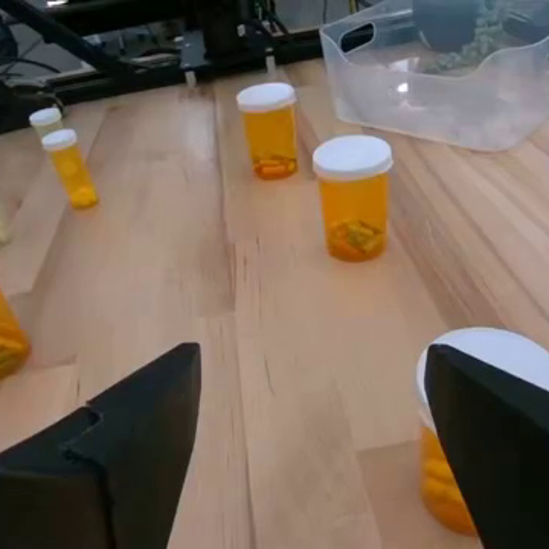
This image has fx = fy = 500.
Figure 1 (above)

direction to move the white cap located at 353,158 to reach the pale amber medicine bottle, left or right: left
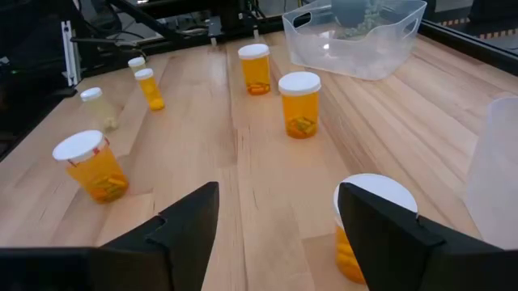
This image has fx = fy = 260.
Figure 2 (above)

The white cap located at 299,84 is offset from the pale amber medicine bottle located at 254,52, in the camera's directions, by 5 cm to the right, 7 cm down and 10 cm back.
